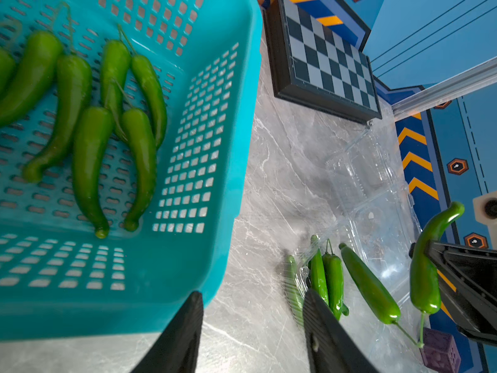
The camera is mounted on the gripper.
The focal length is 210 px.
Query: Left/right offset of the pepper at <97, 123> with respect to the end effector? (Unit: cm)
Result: Roughly 12.7 cm to the left.
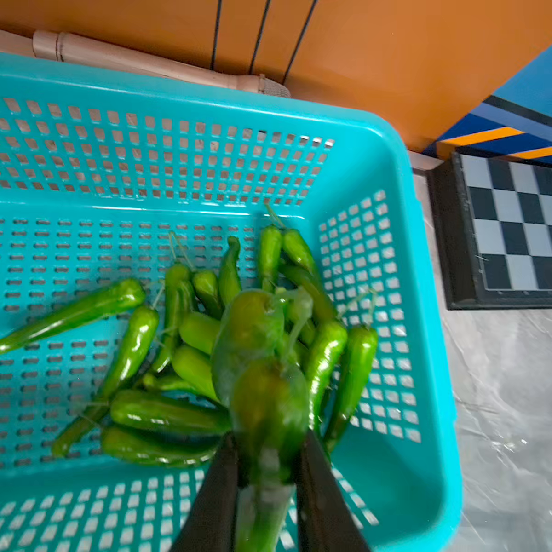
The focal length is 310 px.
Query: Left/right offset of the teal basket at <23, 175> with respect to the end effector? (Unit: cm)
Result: Roughly 17.7 cm to the left.
